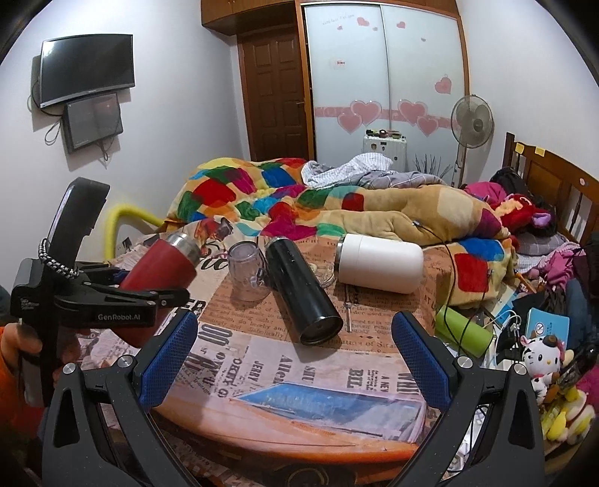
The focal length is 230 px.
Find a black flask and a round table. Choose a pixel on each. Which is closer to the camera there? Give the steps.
Black flask: at (303, 292), depth: about 31.7 cm
Round table: at (284, 438), depth: about 20.4 cm
Comparison: 20.4 < 31.7
Closer: round table
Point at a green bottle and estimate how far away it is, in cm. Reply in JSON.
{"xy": [462, 330], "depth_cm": 39.5}
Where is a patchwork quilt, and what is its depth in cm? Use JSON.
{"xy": [284, 199], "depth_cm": 87.8}
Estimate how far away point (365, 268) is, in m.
0.34
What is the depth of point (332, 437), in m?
0.20
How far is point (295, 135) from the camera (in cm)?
263.8
